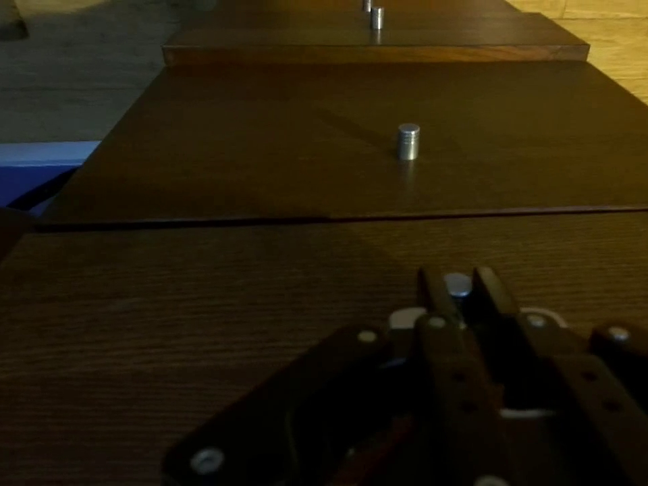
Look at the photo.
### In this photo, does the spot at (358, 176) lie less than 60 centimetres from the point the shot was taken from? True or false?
true

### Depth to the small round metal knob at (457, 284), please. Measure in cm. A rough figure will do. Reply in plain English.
From where the picture was taken, the small round metal knob at (457, 284) is about 16 centimetres away.

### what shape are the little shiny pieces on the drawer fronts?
short cylinders

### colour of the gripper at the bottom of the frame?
mostly black

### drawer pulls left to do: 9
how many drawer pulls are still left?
9 drawer pulls

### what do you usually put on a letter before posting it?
a stamp

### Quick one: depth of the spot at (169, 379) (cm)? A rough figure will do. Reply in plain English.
From where the picture was taken, the spot at (169, 379) is about 16 centimetres away.

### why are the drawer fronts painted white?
They aren't white, they're dark brown wood.

